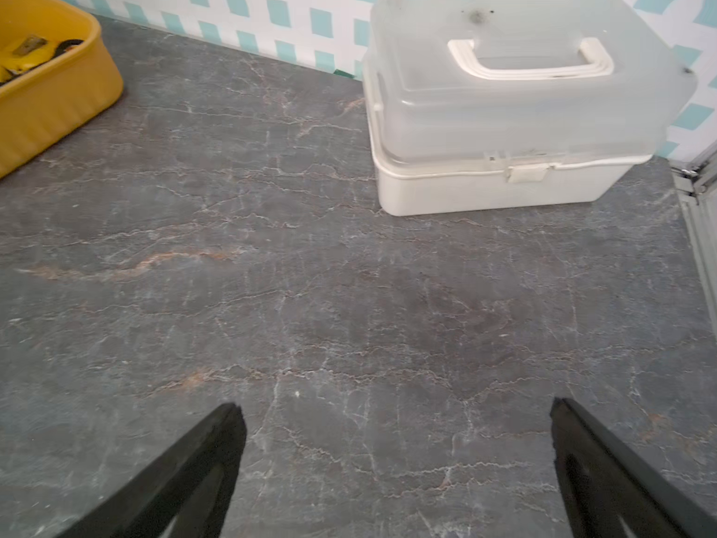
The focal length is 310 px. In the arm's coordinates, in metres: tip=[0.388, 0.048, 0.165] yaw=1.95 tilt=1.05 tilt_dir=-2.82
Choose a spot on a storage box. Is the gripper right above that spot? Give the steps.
Storage box: pixel (523, 95)
Going straight down, the gripper lands at: (375, 452)
Error right in the image: about 0.095 m
Error up in the image: about 0.206 m
Image right, in the arm's axes = (cos(yaw), sin(yaw)) = (cos(1.95), sin(1.95)) = (-0.370, 0.929)
Image up, in the arm's axes = (-sin(yaw), cos(yaw)) = (-0.929, -0.370)
Move = error right * image right + error up * image up = 0.095 * (-0.370, 0.929) + 0.206 * (-0.929, -0.370) = (-0.227, 0.012) m
Target = tip + move = (0.388, 0.048) + (-0.227, 0.012) = (0.161, 0.060) m
Distance to move = sqrt((-0.227)^2 + 0.012^2) = 0.227 m
Lined up (within 0.02 m)? 0.227 >= 0.02, so no
